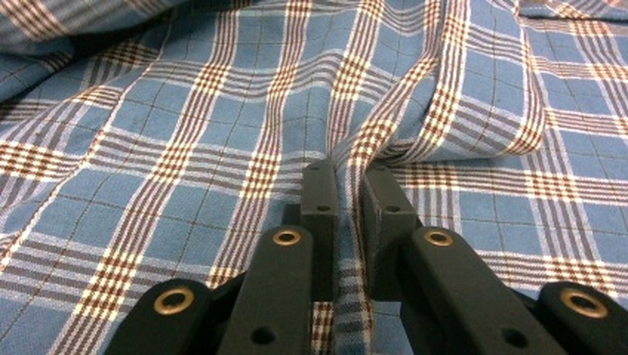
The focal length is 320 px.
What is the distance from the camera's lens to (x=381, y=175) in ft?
0.307

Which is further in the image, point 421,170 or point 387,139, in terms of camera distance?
point 421,170

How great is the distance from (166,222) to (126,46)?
111 mm

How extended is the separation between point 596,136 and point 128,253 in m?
0.188

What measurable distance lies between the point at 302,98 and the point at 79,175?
0.088 m

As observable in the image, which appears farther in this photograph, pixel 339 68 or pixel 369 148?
pixel 339 68

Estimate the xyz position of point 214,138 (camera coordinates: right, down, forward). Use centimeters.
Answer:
(-4.1, -1.6, 13.1)

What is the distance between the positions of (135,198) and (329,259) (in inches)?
2.84

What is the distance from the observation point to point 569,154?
0.132 meters

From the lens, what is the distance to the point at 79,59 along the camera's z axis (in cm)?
15.8

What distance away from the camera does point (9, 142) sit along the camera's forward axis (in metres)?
0.115

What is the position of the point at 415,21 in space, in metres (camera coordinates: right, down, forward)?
(0.054, -0.083, 0.170)

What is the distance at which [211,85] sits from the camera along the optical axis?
15.3 cm

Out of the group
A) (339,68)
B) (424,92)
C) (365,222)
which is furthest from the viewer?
(339,68)

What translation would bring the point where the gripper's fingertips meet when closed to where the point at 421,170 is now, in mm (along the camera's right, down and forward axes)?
(32, -10, 12)

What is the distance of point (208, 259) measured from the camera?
0.322 feet

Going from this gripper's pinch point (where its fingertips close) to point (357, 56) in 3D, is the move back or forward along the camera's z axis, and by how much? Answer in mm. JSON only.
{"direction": "forward", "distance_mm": 28}

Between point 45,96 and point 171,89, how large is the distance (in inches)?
2.20

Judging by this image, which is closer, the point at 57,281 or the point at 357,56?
the point at 57,281

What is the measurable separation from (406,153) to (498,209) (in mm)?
43

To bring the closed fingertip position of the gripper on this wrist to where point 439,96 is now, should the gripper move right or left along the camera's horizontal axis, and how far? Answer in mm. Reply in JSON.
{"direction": "right", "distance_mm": 31}

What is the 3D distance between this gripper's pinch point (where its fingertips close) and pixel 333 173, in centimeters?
1.9

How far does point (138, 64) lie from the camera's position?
161mm

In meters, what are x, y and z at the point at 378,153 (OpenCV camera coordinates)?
(0.020, -0.008, 0.101)

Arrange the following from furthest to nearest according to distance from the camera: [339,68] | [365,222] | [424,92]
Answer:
[339,68]
[424,92]
[365,222]

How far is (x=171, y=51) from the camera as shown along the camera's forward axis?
0.533 feet

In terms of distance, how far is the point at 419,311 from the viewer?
6.7 centimetres
